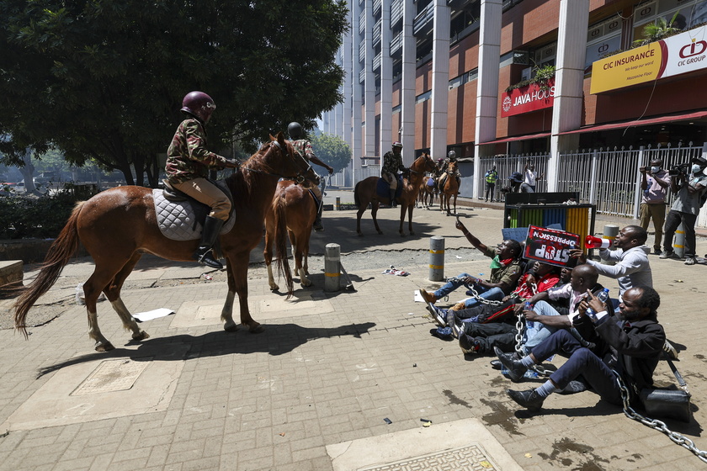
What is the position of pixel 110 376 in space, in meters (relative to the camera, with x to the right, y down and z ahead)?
(-2.57, 1.49, 4.16)

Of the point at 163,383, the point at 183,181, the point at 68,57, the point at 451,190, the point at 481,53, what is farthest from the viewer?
the point at 481,53

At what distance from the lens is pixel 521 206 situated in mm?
7445

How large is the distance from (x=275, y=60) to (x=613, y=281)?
1039cm

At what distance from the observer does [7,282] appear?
738 centimetres

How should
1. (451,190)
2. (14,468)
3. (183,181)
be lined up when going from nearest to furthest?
(14,468), (183,181), (451,190)

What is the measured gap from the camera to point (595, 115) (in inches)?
751

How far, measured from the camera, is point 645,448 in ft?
9.61

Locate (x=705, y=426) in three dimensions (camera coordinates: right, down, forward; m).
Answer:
(2.83, 1.53, 3.16)

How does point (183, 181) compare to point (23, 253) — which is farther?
point (23, 253)

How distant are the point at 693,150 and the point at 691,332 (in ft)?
36.4

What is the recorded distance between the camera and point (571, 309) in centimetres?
402

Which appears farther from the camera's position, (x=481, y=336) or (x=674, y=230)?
(x=674, y=230)

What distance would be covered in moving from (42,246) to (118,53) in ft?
17.8

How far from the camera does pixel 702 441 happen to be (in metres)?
2.99

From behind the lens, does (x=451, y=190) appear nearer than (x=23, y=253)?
No

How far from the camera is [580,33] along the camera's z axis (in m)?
18.6

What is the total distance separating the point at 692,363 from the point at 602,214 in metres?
13.9

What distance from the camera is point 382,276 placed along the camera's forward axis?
8.04 m

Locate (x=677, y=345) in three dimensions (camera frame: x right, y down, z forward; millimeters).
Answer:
(3801, 1290, 4617)

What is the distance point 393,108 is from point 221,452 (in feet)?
156

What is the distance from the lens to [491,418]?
131 inches

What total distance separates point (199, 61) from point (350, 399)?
10.2 m
